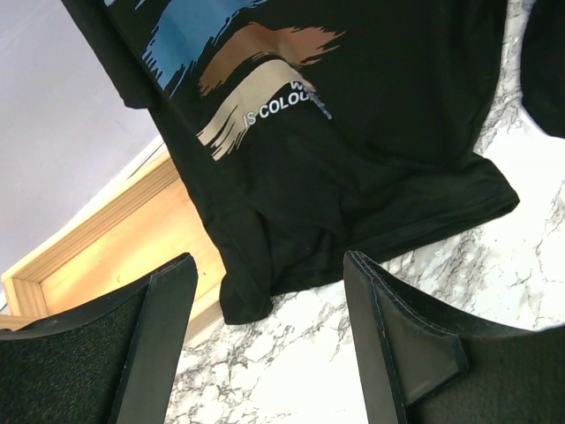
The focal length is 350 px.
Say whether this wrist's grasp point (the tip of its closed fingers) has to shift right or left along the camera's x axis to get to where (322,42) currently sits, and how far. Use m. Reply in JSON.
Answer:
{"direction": "right", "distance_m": 0.036}

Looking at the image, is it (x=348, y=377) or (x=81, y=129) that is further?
(x=81, y=129)

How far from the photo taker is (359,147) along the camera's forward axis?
15.15 inches

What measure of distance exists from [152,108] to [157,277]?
284 mm

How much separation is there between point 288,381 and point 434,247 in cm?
23.3

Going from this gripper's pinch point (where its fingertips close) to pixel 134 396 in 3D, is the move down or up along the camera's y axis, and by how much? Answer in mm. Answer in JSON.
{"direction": "down", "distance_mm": 27}

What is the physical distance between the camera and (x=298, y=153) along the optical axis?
38.0 cm

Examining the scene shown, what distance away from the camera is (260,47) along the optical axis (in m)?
0.326

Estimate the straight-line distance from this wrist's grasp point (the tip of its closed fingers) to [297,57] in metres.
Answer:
0.203

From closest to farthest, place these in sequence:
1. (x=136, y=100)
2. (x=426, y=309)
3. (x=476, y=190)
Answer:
(x=426, y=309) < (x=136, y=100) < (x=476, y=190)

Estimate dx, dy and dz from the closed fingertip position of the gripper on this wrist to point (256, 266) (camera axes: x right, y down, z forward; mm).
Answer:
(-27, 39, 251)

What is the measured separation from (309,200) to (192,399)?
0.917 feet

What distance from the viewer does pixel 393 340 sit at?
8.4 cm

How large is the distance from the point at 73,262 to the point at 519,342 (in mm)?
607

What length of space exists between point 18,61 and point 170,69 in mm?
238

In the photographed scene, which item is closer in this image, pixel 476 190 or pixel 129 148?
pixel 476 190

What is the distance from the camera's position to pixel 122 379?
0.080 meters

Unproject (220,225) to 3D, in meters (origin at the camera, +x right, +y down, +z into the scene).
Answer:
(-0.075, 0.010, 0.397)

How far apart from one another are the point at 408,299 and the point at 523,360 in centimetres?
4.7

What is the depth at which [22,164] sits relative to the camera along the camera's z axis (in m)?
0.471

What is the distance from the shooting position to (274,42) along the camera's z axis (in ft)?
0.972

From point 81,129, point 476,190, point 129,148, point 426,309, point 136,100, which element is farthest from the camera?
point 129,148

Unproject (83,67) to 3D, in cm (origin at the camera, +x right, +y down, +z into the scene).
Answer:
(-27.0, -19.8, 45.6)

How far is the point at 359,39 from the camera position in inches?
10.53

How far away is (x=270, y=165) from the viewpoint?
382mm

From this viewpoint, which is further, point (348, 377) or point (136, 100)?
point (348, 377)

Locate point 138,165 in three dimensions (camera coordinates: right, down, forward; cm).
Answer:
(-25.3, -8.7, 59.0)
